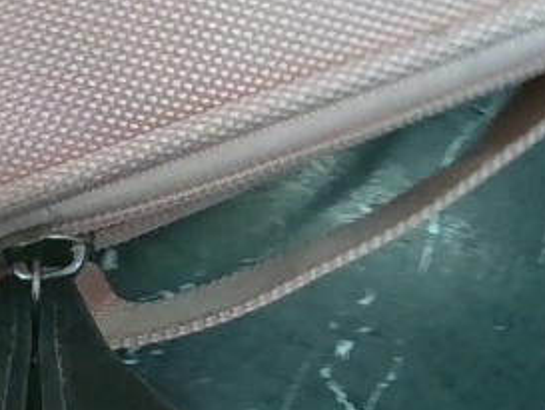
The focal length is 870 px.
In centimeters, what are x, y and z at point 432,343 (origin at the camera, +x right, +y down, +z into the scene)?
(3.8, 3.4, 23.3)

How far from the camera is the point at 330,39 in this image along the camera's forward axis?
4.87 inches

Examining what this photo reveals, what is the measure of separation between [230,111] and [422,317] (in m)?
0.127

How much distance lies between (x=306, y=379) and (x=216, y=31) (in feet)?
0.415

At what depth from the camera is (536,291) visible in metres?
0.239

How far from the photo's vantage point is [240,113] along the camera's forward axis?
12.0 centimetres

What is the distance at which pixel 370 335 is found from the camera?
23.0 cm

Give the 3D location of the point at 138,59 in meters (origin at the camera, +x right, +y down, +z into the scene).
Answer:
(-0.018, -0.020, 0.117)

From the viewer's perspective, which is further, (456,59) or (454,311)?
(454,311)

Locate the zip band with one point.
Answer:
(410, 215)

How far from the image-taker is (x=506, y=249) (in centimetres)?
23.8

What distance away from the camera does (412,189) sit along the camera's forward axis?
22.7 centimetres

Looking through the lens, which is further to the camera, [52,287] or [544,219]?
[544,219]

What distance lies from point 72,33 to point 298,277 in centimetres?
11.6

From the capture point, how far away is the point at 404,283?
0.232 meters

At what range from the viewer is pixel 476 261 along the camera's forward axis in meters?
0.236

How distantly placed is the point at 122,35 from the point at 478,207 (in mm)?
140

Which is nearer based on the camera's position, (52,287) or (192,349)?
(52,287)
